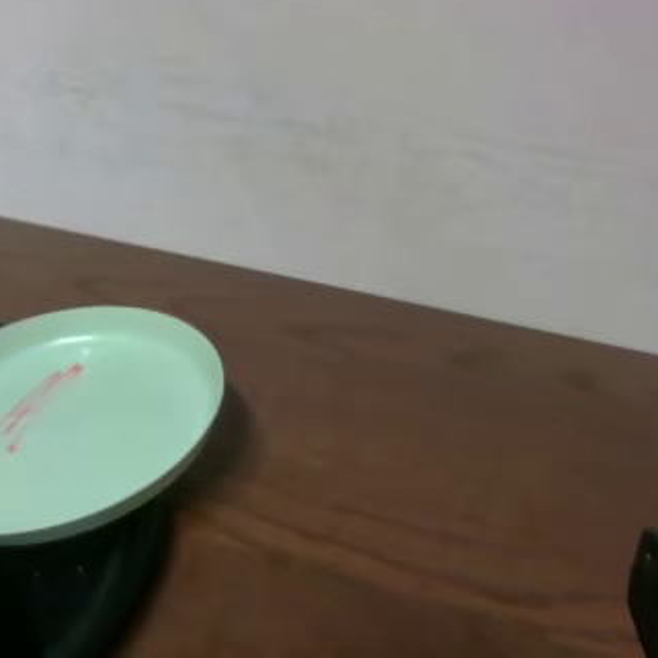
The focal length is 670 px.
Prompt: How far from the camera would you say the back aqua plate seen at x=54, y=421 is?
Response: About 37.5 cm

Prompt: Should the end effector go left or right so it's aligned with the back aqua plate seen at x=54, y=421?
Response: Left

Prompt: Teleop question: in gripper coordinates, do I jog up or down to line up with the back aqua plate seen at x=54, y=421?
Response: Down

